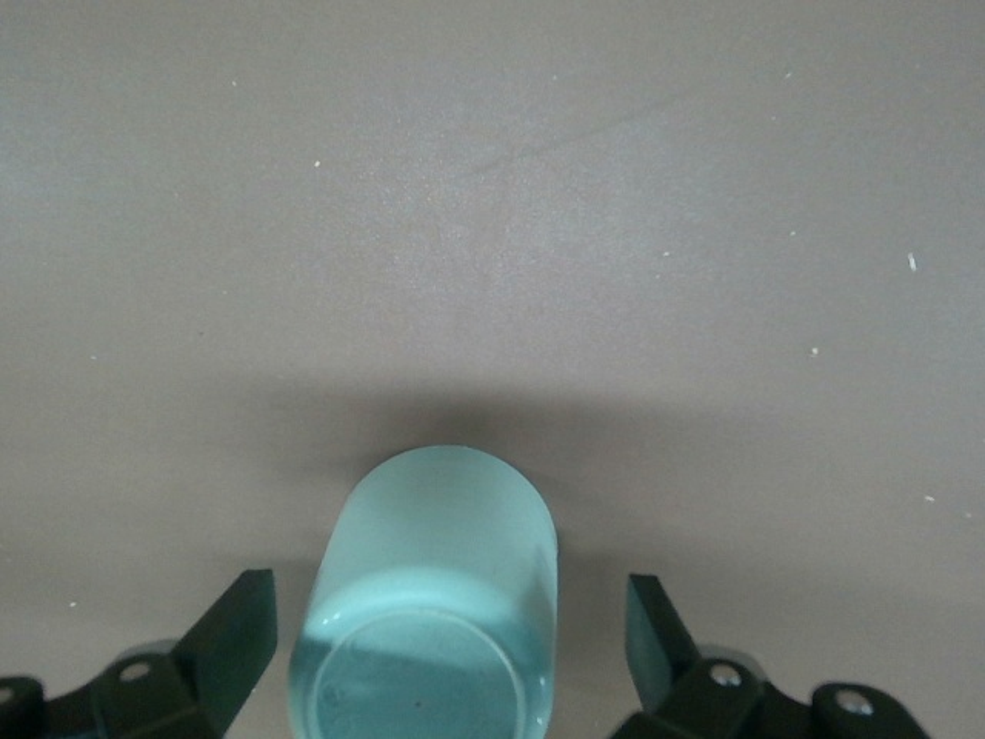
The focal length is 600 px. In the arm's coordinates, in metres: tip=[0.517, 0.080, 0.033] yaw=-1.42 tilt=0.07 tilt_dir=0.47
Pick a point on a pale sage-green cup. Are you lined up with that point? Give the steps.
Pale sage-green cup: pixel (447, 538)
Going straight down, the gripper lands at: (457, 588)
Error right in the picture ≈ -0.001 m
Error up in the picture ≈ 0.022 m
Picture right, in the arm's axes = (cos(yaw), sin(yaw)) = (cos(-1.42), sin(-1.42)) = (0.150, -0.989)
Picture up, in the arm's axes = (-sin(yaw), cos(yaw)) = (0.989, 0.150)
Move = error right × picture right + error up × picture up = -0.001 × (0.150, -0.989) + 0.022 × (0.989, 0.150) = (0.022, 0.004) m
Goal = tip + move = (0.517, 0.080) + (0.022, 0.004) = (0.539, 0.084) m
Length of the move = √(0.022² + 0.004²) = 0.022 m
Lined up (within 0.02 m)? 0.022 ≥ 0.02, so no
